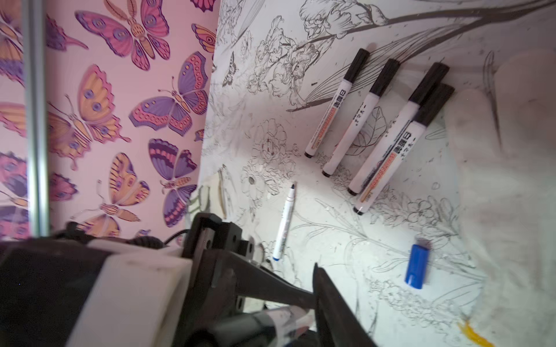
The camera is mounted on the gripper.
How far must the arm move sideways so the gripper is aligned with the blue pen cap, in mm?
Right: 130 mm.
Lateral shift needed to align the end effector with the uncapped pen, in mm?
Right: 17 mm.
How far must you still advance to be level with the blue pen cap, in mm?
About 60 mm.
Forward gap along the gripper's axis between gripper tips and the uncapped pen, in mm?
About 186 mm.
